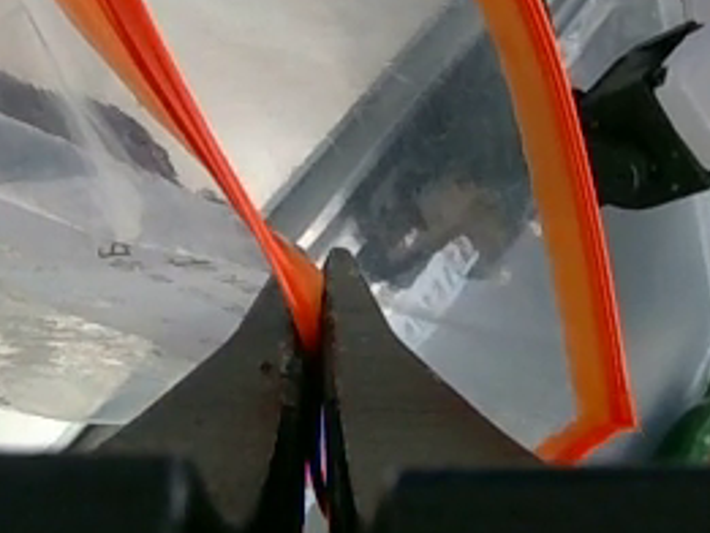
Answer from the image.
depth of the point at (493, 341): 67 cm.
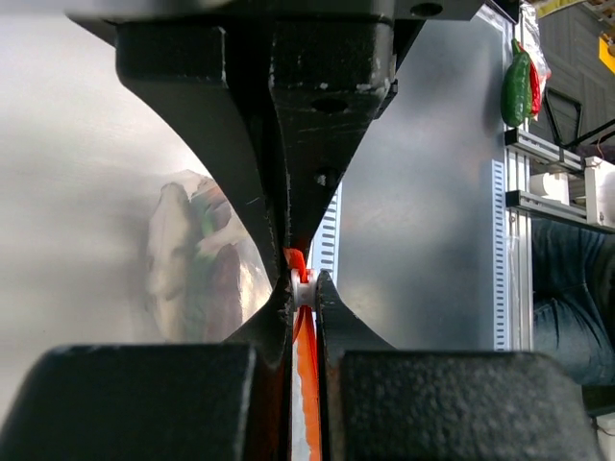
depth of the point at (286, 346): 8 cm.
